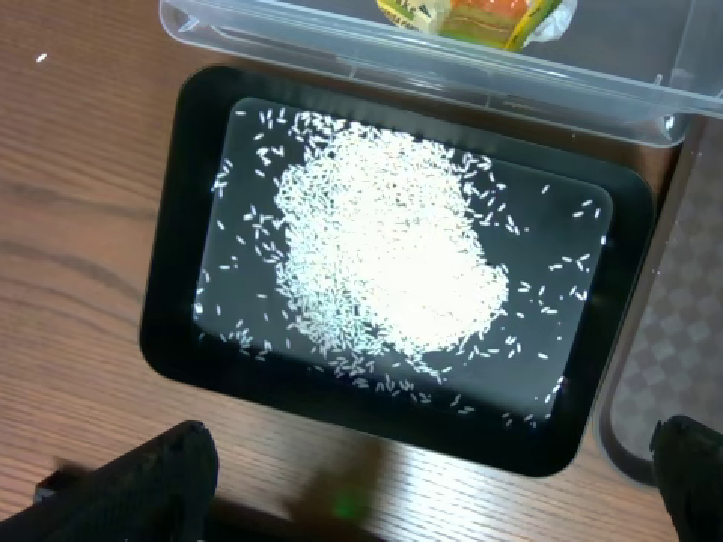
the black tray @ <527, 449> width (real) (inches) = 7.8
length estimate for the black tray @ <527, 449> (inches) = 11.1
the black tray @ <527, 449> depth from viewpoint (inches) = 12.3
